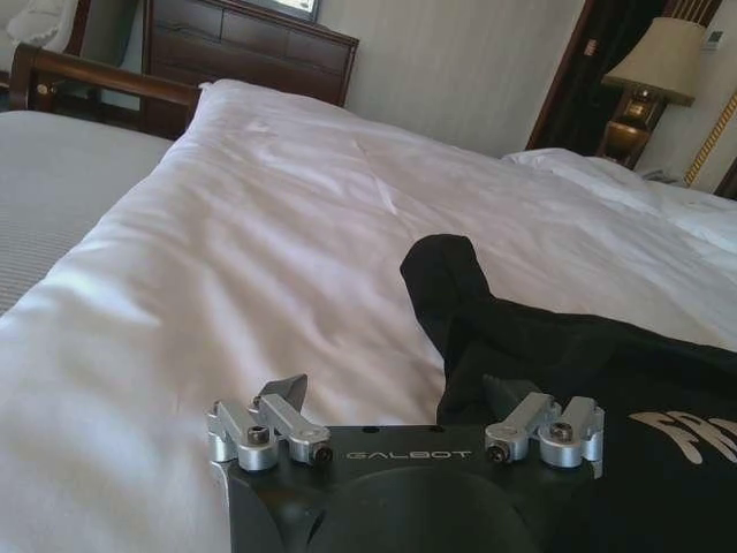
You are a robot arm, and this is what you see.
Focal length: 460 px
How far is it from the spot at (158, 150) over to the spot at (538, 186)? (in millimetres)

936 millimetres.

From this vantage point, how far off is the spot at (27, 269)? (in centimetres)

56.6 centimetres.

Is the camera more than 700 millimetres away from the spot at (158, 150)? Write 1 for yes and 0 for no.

1

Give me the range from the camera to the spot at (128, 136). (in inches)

45.9 inches.

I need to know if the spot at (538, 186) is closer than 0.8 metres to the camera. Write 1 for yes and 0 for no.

0

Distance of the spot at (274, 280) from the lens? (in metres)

0.352 metres.

